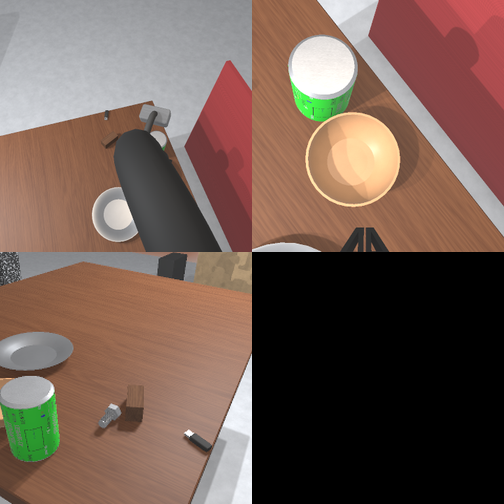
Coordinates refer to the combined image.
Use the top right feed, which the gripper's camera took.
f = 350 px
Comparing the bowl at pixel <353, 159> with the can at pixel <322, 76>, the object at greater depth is the bowl.
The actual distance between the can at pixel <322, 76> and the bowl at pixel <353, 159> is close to 13.6cm.
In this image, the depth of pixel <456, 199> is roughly 47.3cm.
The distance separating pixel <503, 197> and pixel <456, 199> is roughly 77.3cm.
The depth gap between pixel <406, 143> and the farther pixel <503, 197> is 68.7cm.
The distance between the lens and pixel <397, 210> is 45.7cm.
